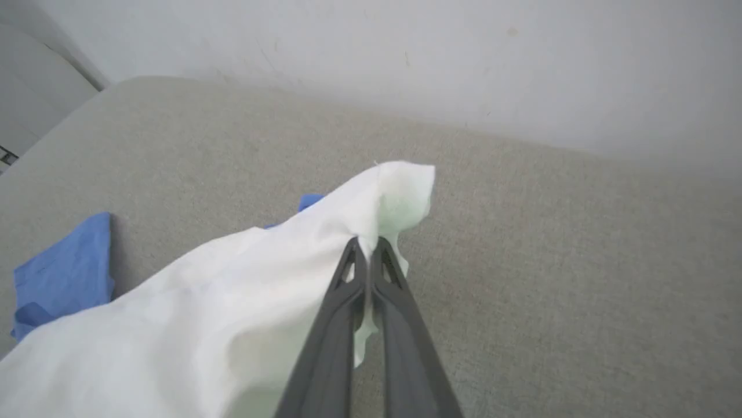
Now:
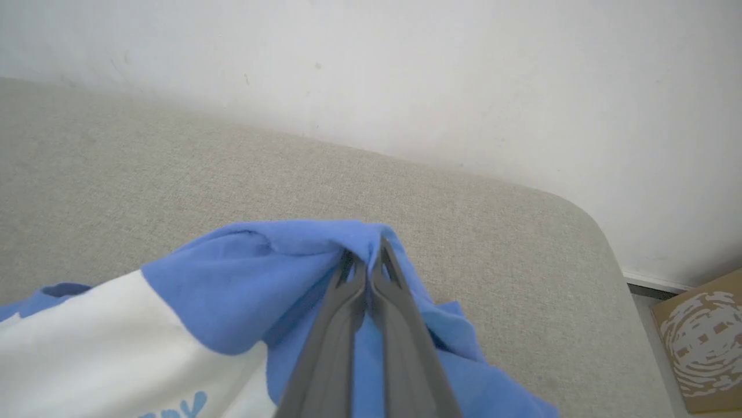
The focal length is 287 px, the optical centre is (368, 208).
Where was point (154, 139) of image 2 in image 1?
[313, 147]
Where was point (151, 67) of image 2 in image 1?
[298, 56]
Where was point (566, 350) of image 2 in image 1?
out of view
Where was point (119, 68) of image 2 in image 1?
[267, 60]
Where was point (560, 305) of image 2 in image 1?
out of view
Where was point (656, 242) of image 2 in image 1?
out of view
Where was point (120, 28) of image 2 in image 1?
[268, 15]
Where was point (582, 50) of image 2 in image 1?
out of view
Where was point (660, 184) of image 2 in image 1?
out of view
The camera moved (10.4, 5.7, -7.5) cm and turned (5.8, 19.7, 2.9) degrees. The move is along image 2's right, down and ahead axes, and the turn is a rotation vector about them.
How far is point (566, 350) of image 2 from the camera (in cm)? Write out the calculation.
In image 1: out of view, so can't triangulate
Depth ≈ 26.2 cm
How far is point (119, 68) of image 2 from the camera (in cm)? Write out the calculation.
In image 1: (267, 60)
Lens distortion: too large to triangulate
Depth ≈ 50.9 cm
